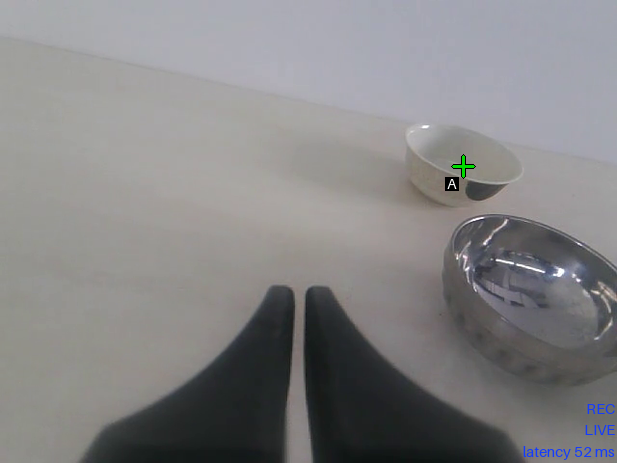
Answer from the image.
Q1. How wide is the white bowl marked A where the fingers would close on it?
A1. It measures about 11.6 cm.

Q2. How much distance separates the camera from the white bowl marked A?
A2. It's about 54.1 cm away.

